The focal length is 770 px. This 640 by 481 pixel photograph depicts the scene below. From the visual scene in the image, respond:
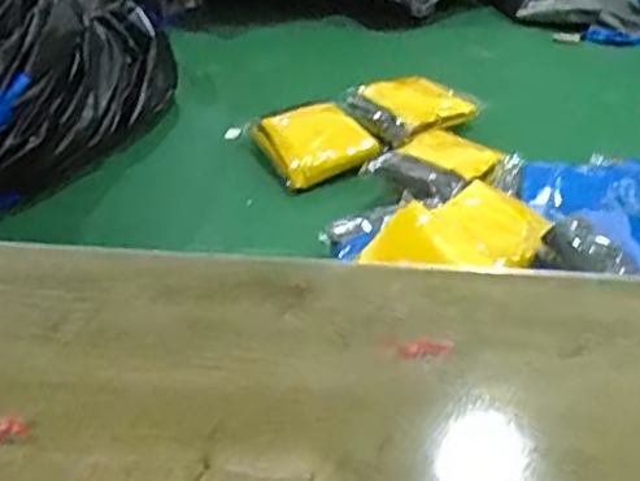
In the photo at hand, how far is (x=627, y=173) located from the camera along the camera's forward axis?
1.396 m

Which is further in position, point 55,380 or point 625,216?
point 625,216

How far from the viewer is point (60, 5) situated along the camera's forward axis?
181.9cm

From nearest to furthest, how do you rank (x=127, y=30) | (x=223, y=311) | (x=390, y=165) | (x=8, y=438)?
(x=8, y=438) → (x=223, y=311) → (x=390, y=165) → (x=127, y=30)

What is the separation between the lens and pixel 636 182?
54.03 inches

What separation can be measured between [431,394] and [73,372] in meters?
0.294

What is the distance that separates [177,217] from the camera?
166.7 centimetres

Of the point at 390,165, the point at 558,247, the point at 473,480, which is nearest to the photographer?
the point at 473,480

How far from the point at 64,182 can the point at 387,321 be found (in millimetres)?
1260

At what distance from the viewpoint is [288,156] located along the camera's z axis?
1706 mm

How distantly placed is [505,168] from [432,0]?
3.797ft

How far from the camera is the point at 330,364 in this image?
0.628 m

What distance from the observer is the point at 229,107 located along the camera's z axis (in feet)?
6.710

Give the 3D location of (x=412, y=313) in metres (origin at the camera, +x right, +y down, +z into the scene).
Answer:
(0.080, 0.063, 0.667)

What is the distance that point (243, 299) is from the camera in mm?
693

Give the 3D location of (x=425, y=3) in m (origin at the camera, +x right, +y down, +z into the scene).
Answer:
(0.334, -0.753, 2.455)

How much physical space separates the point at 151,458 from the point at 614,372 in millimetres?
359

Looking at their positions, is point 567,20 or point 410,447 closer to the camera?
point 410,447

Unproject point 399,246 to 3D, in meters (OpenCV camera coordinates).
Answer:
(0.115, 0.008, 1.120)

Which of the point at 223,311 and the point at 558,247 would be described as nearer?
the point at 223,311

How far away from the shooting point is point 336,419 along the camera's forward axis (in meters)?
0.581

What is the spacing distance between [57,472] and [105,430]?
0.044 meters

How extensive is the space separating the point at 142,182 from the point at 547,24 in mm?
1329
